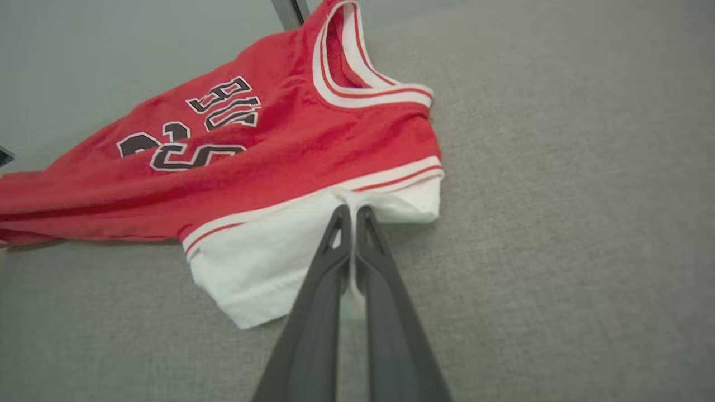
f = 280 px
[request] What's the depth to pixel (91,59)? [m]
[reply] 0.598
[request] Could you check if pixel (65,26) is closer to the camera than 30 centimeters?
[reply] no
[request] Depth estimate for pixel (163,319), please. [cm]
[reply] 16.0
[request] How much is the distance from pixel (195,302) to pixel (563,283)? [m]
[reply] 0.196
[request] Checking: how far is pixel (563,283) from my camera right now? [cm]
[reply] 12.1
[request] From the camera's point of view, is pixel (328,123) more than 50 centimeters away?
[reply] no
